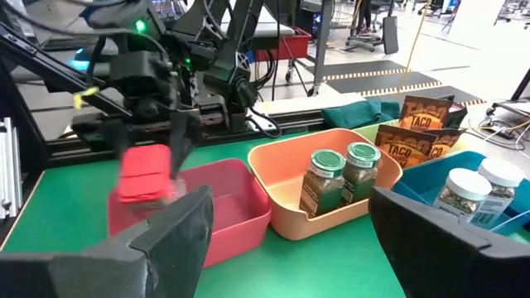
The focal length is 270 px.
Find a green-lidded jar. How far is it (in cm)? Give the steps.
Location: (323, 185)
Edge pixels: (303, 181), (342, 186)
Size in pixels = √((342 − 303)² + (186 − 181)²) = 39 px
True size ≈ 5.1 cm
Distance = focal length × true size ÷ size in pixels = 270 × 5.1 ÷ 39 = 35.3 cm
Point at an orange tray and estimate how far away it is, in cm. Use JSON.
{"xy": [278, 158], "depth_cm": 44.0}
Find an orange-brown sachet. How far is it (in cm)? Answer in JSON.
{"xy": [406, 143], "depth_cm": 40.8}
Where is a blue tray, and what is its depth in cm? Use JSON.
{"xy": [420, 185], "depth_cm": 43.7}
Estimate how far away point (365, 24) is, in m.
4.891
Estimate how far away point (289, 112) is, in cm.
64.7
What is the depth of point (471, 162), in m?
0.461
